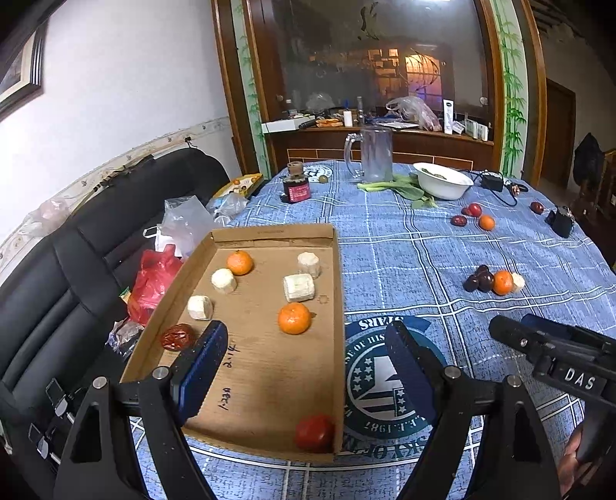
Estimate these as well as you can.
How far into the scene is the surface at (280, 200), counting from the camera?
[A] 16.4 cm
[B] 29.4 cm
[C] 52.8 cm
[C]
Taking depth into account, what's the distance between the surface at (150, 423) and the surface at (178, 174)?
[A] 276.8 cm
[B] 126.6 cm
[B]
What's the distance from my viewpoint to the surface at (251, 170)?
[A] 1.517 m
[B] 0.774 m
[A]
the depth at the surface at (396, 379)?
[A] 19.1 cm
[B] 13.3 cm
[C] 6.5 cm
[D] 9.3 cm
[A]
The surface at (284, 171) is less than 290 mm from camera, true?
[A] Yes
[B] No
[B]
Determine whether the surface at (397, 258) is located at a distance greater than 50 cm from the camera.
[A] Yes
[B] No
[B]
